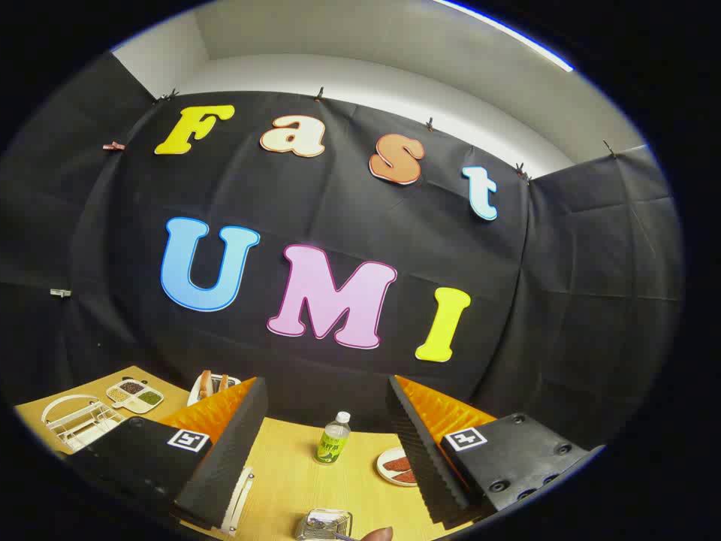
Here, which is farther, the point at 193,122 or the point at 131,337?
the point at 193,122

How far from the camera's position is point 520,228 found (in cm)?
92.5

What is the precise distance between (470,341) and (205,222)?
1.023 metres

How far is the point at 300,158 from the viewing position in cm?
71.8

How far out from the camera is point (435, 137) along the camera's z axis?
2.835 ft

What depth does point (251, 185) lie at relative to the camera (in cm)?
68.1

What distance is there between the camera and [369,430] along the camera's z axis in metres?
0.695

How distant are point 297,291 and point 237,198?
0.383 meters

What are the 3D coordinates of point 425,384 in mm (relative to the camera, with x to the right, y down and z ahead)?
(241, 454, 763)

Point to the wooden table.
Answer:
[288,466]

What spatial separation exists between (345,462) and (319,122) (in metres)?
1.229

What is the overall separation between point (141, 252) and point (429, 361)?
108.5 cm

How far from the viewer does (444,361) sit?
78.9 centimetres

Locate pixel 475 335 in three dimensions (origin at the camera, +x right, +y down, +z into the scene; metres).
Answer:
(0.439, 0.271, 0.824)

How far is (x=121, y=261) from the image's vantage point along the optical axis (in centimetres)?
55.9

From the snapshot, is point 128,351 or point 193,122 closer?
point 128,351

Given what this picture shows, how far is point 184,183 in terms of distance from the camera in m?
0.627

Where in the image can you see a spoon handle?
(343, 538)
